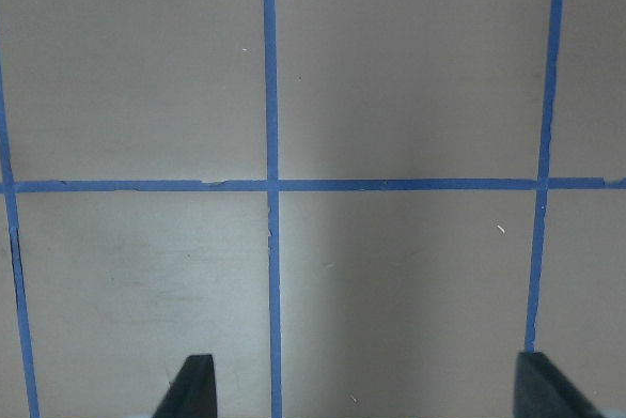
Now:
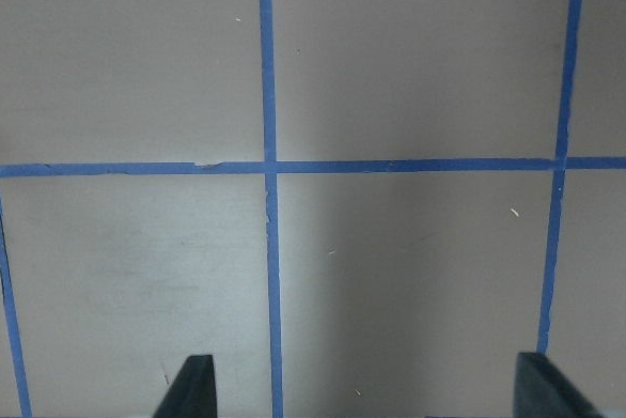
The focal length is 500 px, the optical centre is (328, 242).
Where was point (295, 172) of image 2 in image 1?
[296, 190]
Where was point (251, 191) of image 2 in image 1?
[254, 208]
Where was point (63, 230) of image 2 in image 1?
[76, 242]
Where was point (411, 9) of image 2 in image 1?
[404, 41]
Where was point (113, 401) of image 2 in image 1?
[119, 407]
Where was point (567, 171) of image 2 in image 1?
[549, 191]
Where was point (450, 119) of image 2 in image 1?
[440, 141]
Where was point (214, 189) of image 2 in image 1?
[219, 205]
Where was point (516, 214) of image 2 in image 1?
[502, 230]
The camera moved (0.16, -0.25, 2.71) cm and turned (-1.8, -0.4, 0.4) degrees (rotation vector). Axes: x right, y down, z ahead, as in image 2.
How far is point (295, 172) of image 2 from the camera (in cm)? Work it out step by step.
In image 1: (296, 190)
Lens distortion: small
Without the rotation = (296, 190) rotated by (1.8, 0.4, -0.4) degrees = (299, 174)
Shift in x = 299 − 295 = 4 px, too small to triangulate
Estimated depth ≈ 41.7 cm
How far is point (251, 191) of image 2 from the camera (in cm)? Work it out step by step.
In image 1: (254, 208)
Lens distortion: small
Without the rotation = (254, 208) rotated by (1.8, 0.4, -0.4) degrees = (257, 193)
Shift in x = 257 − 251 = 6 px, too small to triangulate
Estimated depth ≈ 42.1 cm
